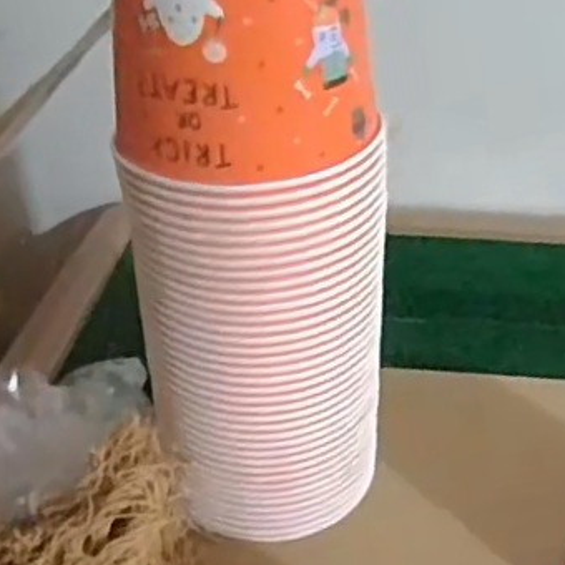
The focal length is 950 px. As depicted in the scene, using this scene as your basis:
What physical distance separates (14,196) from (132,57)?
0.693 m

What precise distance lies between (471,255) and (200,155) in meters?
0.543

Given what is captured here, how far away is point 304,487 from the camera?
631mm

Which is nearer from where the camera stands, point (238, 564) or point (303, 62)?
point (303, 62)

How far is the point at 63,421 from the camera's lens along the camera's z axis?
706mm

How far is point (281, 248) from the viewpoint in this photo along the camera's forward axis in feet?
1.798

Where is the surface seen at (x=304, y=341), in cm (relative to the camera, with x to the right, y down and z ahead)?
(1.4, 3.7, 58.3)

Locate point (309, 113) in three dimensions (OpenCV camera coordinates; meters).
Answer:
(0.015, -0.091, 0.515)

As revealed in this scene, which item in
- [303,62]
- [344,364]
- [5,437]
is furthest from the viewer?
[5,437]

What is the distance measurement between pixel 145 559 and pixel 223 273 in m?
0.197

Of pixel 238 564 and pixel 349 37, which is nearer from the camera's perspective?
pixel 349 37

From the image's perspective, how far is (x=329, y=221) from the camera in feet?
1.819

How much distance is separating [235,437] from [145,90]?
0.230 meters

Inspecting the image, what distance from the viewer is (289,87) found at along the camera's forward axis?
0.504 metres

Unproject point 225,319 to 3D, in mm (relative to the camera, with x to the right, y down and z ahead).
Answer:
(-35, 23, 576)

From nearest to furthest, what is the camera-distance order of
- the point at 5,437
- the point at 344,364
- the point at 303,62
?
1. the point at 303,62
2. the point at 344,364
3. the point at 5,437

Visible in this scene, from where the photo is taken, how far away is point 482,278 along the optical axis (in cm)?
100.0

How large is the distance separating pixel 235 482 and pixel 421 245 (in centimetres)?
46.3

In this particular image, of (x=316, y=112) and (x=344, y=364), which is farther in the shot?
(x=344, y=364)

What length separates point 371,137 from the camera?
55.2 centimetres

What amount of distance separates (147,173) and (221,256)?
64mm

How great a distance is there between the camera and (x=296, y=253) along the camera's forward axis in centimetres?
55.2

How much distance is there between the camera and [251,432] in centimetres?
60.7
